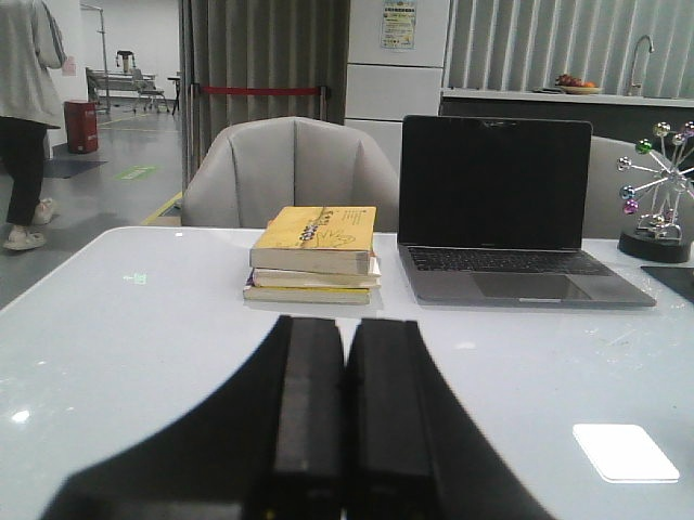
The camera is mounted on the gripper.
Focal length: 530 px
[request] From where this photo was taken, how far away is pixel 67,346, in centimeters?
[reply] About 53 cm.
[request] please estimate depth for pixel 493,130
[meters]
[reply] 0.83 m.
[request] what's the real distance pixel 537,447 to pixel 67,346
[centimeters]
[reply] About 44 cm, straight-line.
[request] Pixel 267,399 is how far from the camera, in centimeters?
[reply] That's 8 cm.
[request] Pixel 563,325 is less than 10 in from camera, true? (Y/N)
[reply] N.
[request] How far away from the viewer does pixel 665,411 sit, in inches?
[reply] Somewhere near 18 in.
